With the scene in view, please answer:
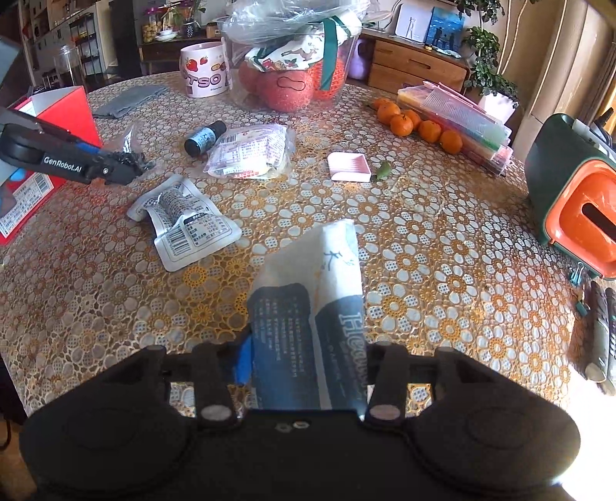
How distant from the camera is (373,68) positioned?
4.173 ft

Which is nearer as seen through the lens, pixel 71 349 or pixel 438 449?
pixel 438 449

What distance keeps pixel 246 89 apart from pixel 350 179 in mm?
267

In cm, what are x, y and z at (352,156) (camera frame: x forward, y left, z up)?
(31.1, -5.8, 12.3)

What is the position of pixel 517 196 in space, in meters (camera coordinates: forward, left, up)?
(0.321, -0.312, 0.097)

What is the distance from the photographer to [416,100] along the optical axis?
36.9 centimetres

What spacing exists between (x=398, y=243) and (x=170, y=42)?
95.69 inches

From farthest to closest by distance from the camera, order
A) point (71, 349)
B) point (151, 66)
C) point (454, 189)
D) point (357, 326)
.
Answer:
point (151, 66) > point (454, 189) > point (71, 349) > point (357, 326)

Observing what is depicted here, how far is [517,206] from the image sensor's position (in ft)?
1.005

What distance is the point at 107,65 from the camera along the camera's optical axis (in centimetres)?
194.1

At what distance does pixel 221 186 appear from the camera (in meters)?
0.276

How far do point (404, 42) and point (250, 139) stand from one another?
1.473 metres

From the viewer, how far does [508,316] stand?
0.206m

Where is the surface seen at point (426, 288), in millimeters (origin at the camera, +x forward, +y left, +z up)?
(219, -101, -20)

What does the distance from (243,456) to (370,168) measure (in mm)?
317

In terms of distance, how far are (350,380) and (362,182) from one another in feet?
0.787

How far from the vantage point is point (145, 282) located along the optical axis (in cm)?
20.4

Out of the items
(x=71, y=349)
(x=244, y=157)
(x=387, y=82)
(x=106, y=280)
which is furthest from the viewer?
(x=387, y=82)

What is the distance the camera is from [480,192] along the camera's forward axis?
0.312m

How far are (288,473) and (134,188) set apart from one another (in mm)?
317

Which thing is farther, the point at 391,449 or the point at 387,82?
the point at 387,82

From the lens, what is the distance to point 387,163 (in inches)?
11.95

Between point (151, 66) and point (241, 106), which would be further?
point (151, 66)
